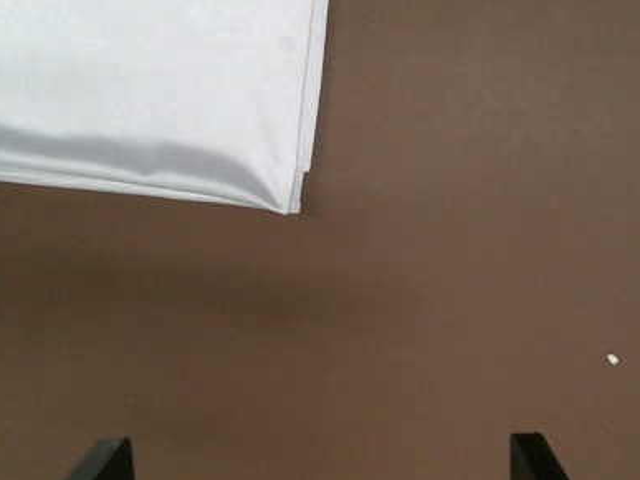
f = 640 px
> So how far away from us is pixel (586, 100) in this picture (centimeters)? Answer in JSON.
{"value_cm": 53.3}
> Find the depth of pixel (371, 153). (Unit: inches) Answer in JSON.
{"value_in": 22.1}
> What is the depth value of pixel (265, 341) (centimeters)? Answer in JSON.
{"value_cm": 59.8}
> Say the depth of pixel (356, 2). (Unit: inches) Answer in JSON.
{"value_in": 21.4}
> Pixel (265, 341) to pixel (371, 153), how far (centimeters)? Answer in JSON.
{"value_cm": 19.8}
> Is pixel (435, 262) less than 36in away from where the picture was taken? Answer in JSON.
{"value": true}
